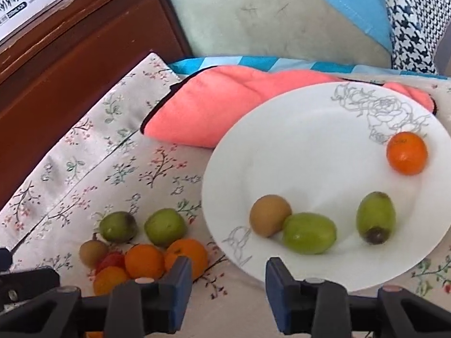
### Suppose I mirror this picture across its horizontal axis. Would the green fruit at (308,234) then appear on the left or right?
Right.

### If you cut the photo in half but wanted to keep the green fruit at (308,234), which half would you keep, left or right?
Right.

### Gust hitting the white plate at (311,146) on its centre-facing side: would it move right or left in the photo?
Right.

